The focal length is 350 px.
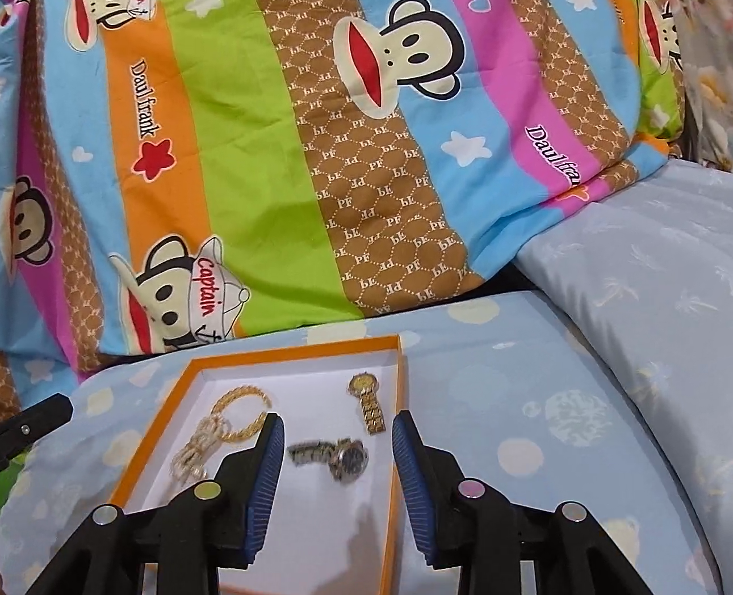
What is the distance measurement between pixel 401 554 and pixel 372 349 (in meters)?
0.165

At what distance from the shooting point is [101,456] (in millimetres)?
253

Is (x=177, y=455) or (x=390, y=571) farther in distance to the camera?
(x=177, y=455)

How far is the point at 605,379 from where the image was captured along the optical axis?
219 millimetres

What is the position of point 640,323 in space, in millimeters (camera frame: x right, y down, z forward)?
(213, 12, 210)

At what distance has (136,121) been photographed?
1.326 feet

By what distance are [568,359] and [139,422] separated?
406 millimetres

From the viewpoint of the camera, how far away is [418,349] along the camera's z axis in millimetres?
302

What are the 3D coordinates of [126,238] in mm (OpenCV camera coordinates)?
(-333, -94, 408)

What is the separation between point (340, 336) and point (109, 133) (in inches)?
18.76

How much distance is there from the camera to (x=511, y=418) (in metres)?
0.216

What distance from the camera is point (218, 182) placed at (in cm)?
42.6

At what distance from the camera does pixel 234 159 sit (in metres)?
0.427

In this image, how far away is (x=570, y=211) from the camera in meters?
0.369

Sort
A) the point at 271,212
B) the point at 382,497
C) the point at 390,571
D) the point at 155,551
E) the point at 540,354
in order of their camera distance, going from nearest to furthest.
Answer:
the point at 155,551 → the point at 390,571 → the point at 382,497 → the point at 540,354 → the point at 271,212

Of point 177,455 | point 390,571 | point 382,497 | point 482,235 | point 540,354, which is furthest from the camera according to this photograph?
point 482,235

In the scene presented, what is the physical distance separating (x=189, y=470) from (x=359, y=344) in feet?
0.569

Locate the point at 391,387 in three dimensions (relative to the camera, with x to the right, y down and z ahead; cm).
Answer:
(2.0, 6.9, 26.4)

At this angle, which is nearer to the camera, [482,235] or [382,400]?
[382,400]

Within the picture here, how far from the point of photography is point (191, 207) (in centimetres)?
42.6

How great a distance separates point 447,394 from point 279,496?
0.142 m

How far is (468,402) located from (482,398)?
0.011 meters

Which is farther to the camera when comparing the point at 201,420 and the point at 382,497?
the point at 201,420
